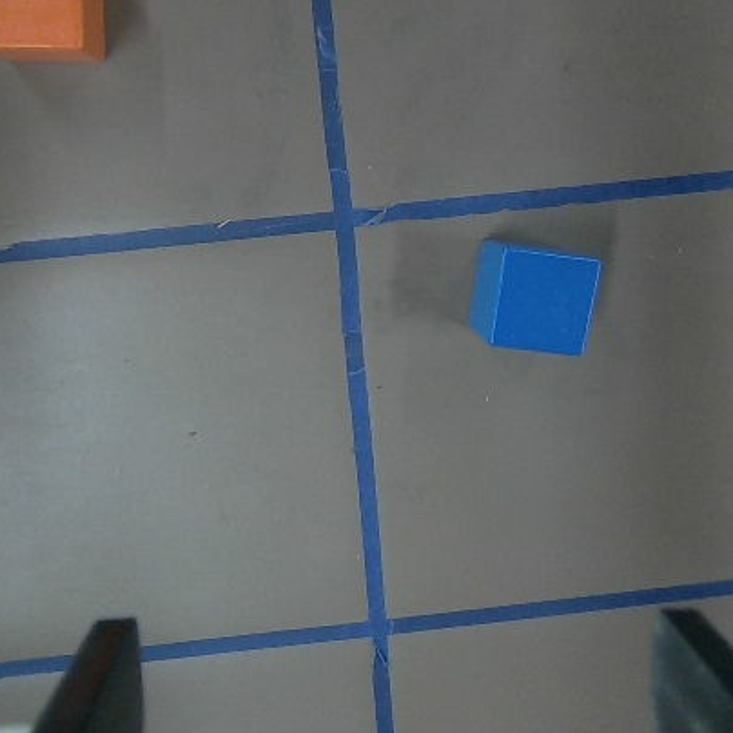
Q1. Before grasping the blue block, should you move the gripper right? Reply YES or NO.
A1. YES

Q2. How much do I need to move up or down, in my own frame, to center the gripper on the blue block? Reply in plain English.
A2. The vertical component of the blue block's offset from the gripper axis, in the wrist image, is 4.7 cm up.

